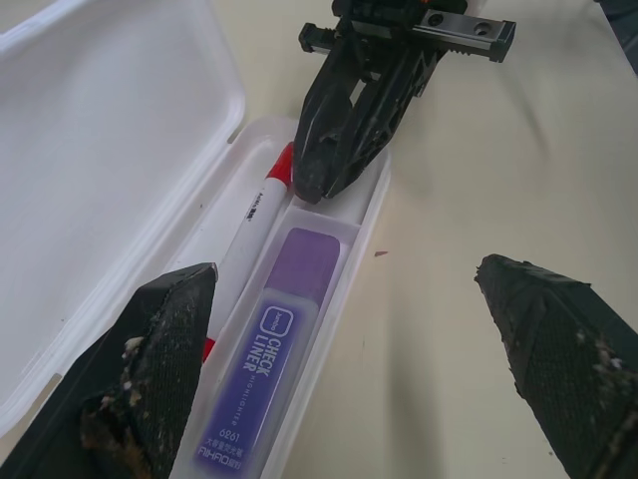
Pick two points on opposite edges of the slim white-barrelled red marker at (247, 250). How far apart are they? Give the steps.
Real span: about 1.4 cm
Opposite edges: (231, 243), (257, 255)
Span in pixels = sqrt((257 - 231)^2 + (255 - 243)^2) = 29 px
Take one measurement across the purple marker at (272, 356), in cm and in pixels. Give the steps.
Real span: about 2.6 cm
Opposite edges: (240, 344), (299, 367)
Span in pixels = sqrt((299 - 240)^2 + (367 - 344)^2) = 63 px
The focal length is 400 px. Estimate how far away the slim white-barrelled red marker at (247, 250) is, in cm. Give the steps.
Depth = focal length * real span / span in pixels = 400 * 1.4 / 29 = 19.3 cm
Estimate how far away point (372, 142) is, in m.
0.183
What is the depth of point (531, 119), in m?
0.245
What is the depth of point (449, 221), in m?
0.203
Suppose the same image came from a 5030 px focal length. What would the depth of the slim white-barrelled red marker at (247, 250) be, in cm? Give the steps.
Depth = focal length * real span / span in pixels = 5030 * 1.4 / 29 = 242.8 cm
